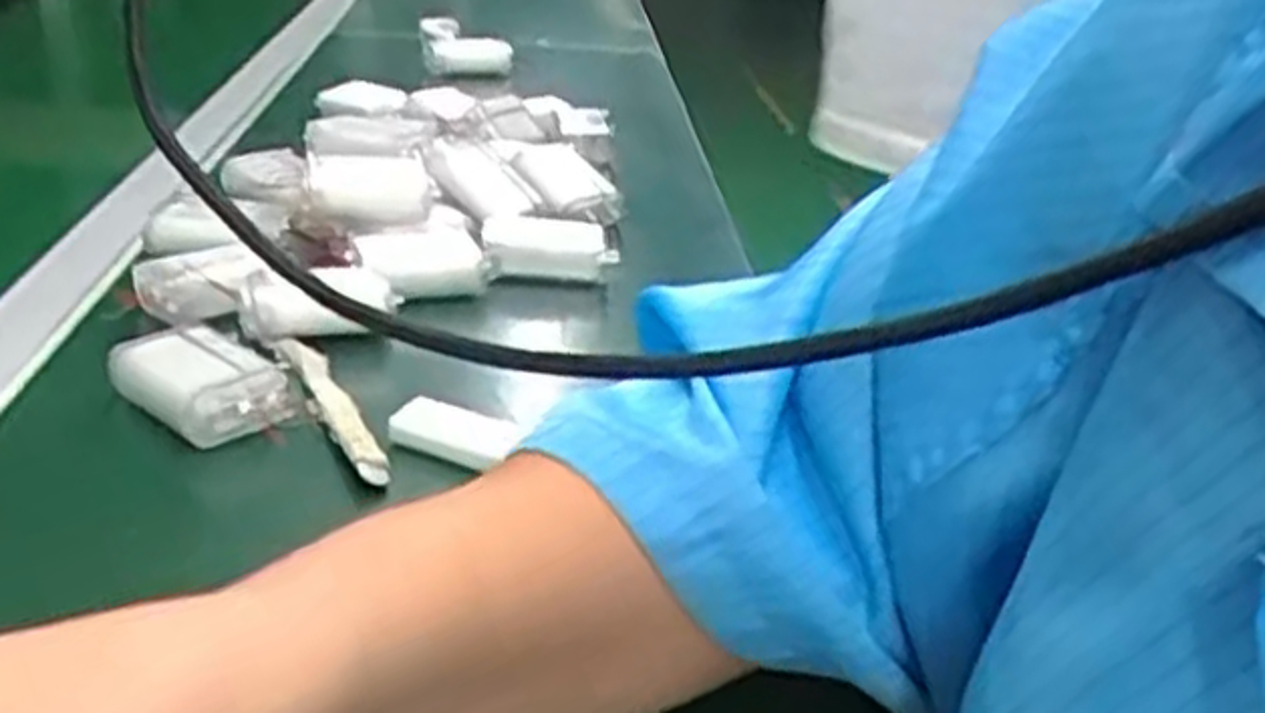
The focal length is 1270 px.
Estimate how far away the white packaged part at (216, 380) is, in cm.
46.7
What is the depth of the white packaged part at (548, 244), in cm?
63.5
